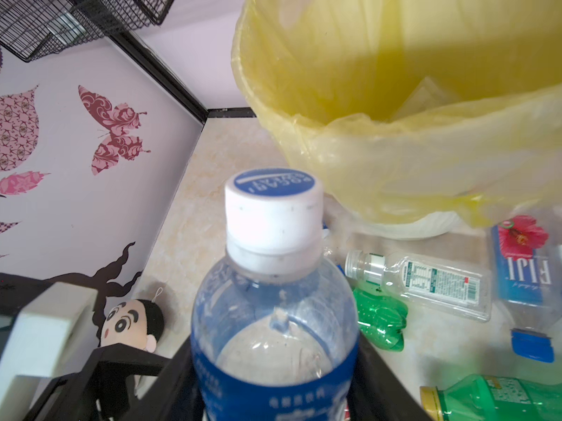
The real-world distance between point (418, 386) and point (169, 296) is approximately 19.0 inches.
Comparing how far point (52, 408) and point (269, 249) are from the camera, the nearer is point (269, 249).
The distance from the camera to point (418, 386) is 12.5 inches.
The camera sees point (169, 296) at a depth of 21.1 inches.
